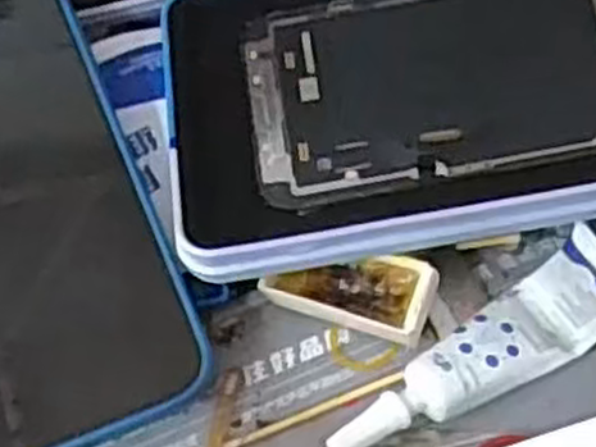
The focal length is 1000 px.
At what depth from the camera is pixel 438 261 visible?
0.301 meters

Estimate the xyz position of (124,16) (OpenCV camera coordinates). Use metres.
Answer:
(-0.054, -0.065, 0.334)

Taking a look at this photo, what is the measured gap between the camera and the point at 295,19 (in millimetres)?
317

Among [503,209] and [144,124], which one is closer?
[503,209]

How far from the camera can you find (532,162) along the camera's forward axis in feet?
0.916

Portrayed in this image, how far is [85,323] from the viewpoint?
0.332m

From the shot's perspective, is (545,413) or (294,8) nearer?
(545,413)

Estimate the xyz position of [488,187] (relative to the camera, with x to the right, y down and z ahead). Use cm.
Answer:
(5.4, -1.0, 27.8)

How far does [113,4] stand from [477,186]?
135mm

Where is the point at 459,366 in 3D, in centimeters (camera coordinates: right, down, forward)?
(4.5, 4.0, 27.1)

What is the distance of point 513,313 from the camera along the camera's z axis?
289 millimetres

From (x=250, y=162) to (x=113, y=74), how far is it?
0.060m

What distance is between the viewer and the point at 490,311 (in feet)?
0.944

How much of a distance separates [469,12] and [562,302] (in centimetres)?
9.4

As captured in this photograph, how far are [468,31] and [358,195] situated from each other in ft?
0.211

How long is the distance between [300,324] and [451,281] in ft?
0.158

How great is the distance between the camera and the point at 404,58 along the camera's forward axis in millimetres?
304

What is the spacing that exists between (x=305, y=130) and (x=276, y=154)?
12 millimetres

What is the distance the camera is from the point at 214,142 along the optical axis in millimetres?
298

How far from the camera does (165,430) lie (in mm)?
290

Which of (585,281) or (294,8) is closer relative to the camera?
(585,281)
